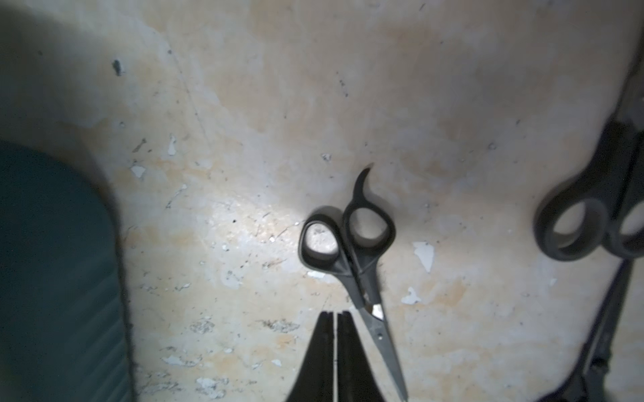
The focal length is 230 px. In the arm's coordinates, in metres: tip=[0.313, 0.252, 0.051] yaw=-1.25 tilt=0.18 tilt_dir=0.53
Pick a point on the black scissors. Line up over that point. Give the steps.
Black scissors: pixel (593, 185)
Going straight down, the gripper lands at: (330, 273)
Offset right in the image ≈ 0.126 m
Offset up in the image ≈ 0.052 m
Image right, in the arm's axes = (cos(yaw), sin(yaw)) = (cos(-1.25), sin(-1.25)) = (0.315, -0.949)
Image up, in the arm's axes = (-sin(yaw), cos(yaw)) = (0.949, 0.315)
Move = offset right × image right + offset up × image up = 0.126 × (0.315, -0.949) + 0.052 × (0.949, 0.315) = (0.089, -0.103) m
New position = tip + move = (0.313, 0.252) + (0.089, -0.103) = (0.402, 0.149) m
Distance to move = √(0.089² + (-0.103)²) = 0.136 m
Already lined up (within 0.02 m)? 0.136 ≥ 0.02, so no
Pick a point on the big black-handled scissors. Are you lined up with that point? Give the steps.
Big black-handled scissors: pixel (352, 263)
Going straight down, the gripper lands at: (330, 273)
Offset right in the image ≈ 0.012 m
Offset up in the image ≈ 0.005 m
Image right, in the arm's axes = (cos(yaw), sin(yaw)) = (cos(-1.25), sin(-1.25)) = (0.315, -0.949)
Image up, in the arm's axes = (-sin(yaw), cos(yaw)) = (0.949, 0.315)
Move = offset right × image right + offset up × image up = 0.012 × (0.315, -0.949) + 0.005 × (0.949, 0.315) = (0.009, -0.010) m
New position = tip + move = (0.313, 0.252) + (0.009, -0.010) = (0.322, 0.242) m
Distance to move = √(0.009² + (-0.010)²) = 0.013 m
Lined up (within 0.02 m)? 0.013 < 0.02, so yes
